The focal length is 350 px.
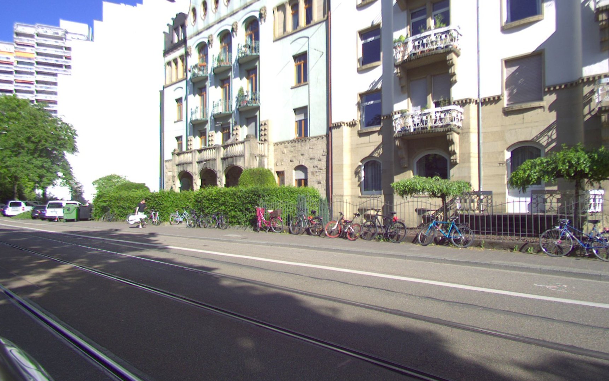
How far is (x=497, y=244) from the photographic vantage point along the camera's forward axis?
968 centimetres

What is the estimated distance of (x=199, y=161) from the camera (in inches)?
1034

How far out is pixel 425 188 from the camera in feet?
41.2

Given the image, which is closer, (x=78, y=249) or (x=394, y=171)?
(x=78, y=249)

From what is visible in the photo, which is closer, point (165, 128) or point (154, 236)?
point (154, 236)

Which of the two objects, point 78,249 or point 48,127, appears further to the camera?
point 48,127

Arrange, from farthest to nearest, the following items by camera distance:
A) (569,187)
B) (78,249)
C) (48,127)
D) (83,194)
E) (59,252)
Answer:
(83,194)
(48,127)
(569,187)
(78,249)
(59,252)

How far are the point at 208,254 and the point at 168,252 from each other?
1571 millimetres

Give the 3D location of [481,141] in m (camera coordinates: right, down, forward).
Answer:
(7.91, -2.12, 15.61)

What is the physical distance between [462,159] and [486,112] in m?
2.27

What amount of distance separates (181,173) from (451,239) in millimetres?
22935

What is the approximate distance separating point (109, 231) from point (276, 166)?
10.7 meters

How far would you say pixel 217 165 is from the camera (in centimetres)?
2503

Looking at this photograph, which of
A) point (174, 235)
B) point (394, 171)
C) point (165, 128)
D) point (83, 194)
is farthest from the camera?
point (83, 194)

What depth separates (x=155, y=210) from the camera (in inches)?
880

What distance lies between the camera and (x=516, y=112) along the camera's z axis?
1477 centimetres

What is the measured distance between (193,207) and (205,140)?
11.2 meters

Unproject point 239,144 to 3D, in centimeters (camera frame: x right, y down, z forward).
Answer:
(-432, -295, 2346)

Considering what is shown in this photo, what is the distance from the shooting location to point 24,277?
7219 millimetres

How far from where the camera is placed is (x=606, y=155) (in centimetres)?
908

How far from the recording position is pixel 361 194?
65.2ft

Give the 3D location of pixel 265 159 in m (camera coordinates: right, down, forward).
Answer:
(-2.61, -2.04, 23.83)

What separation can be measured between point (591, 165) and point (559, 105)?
5873 millimetres
